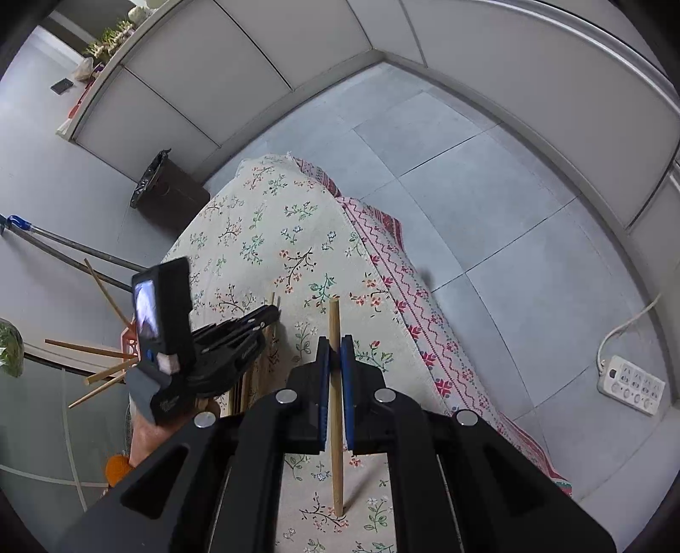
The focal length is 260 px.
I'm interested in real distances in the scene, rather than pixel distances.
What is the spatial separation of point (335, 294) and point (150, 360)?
0.19m

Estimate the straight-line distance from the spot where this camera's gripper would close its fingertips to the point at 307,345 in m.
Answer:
0.14

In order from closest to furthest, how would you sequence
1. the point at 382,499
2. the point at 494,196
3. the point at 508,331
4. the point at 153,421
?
the point at 153,421
the point at 382,499
the point at 508,331
the point at 494,196

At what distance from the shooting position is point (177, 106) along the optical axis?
0.72m

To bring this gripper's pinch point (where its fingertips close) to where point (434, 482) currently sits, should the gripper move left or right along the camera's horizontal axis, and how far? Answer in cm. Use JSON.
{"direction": "right", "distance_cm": 2.1}

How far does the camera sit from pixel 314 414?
0.07 meters

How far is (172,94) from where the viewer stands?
0.67m

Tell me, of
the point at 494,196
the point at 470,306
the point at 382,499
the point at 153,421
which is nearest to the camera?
the point at 153,421

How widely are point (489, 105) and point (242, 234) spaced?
0.70 metres

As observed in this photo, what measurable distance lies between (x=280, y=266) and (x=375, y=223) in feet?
0.40

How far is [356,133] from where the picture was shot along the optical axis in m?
0.74

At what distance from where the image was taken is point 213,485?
0.05 m

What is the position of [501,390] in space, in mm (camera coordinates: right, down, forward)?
(295, 195, 366)

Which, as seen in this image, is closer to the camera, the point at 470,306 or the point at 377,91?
the point at 470,306

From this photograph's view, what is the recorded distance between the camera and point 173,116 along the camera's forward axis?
75.2 cm

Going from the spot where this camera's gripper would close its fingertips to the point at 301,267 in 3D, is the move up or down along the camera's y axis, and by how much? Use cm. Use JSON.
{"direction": "up", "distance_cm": 5.2}

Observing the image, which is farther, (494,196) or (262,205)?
(494,196)

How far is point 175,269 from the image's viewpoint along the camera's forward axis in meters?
0.17

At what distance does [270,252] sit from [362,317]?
0.15 meters

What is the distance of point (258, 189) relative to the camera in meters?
0.39

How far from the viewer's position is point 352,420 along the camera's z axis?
2.76 inches

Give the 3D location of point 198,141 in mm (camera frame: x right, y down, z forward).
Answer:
(-594, -603, 907)

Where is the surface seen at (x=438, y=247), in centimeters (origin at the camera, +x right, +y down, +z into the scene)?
(21.2, -6.9, 50.9)

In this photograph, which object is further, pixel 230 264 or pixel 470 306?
pixel 470 306

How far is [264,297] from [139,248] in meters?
0.86

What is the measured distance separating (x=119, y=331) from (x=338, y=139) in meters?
0.93

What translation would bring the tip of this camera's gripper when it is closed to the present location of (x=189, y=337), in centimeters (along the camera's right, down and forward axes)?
(-11.1, 0.6, 4.3)
